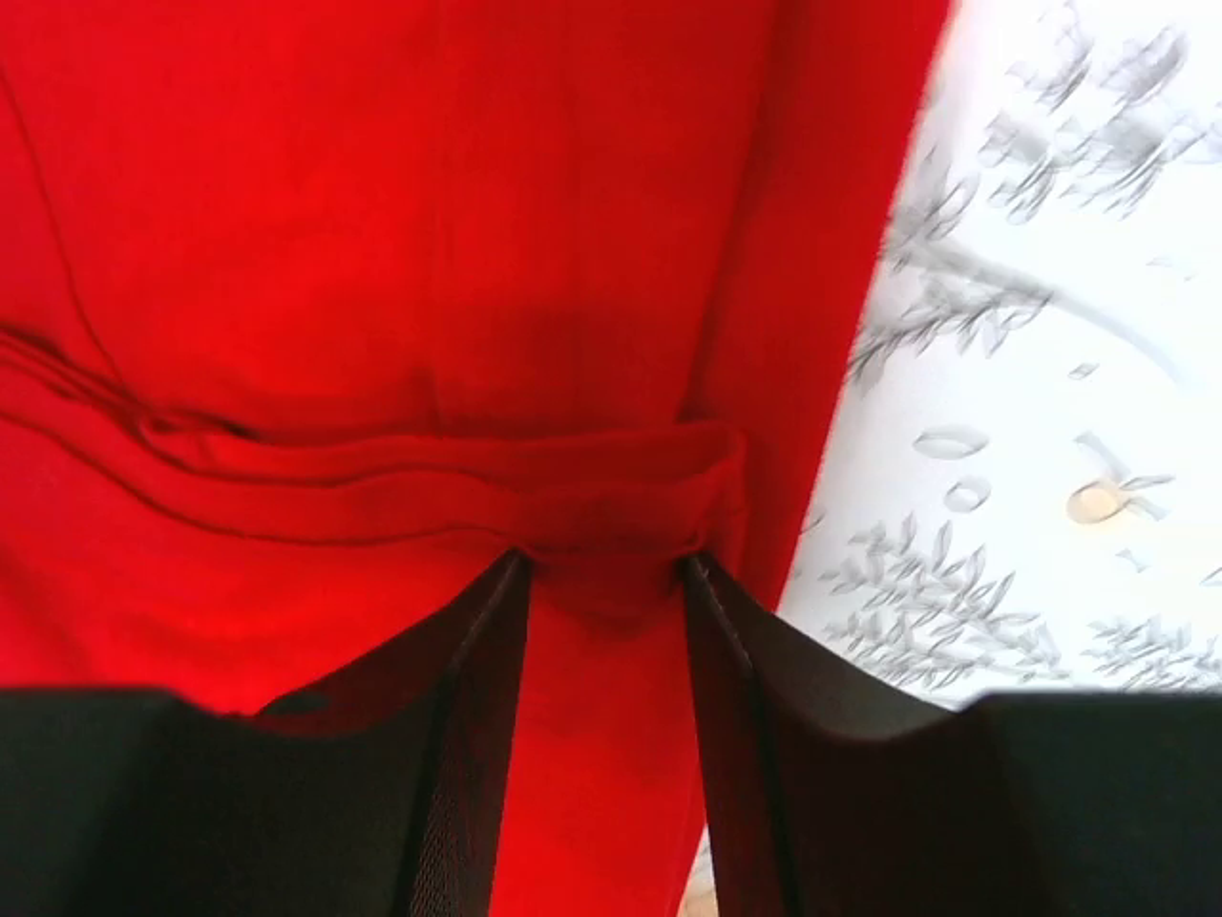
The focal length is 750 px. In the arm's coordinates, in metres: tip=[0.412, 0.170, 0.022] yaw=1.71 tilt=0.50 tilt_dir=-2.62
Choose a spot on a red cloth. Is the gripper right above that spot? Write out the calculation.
Red cloth: at (388, 291)
Going straight down, the gripper lands at: (604, 563)
Gap right in the image: about -0.041 m
Gap up in the image: about 0.052 m
Image right, in the arm's axes = (cos(yaw), sin(yaw)) = (cos(1.71), sin(1.71)) = (-0.139, 0.990)
Image up, in the arm's axes = (-sin(yaw), cos(yaw)) = (-0.990, -0.139)
Move = gap right * image right + gap up * image up = -0.041 * (-0.139, 0.990) + 0.052 * (-0.990, -0.139) = (-0.046, -0.048) m
New position = tip + move = (0.412, 0.170) + (-0.046, -0.048) = (0.366, 0.122) m
Distance to move = sqrt((-0.046)^2 + (-0.048)^2) = 0.066 m
Lined up (within 0.02 m)? 0.066 >= 0.02, so no
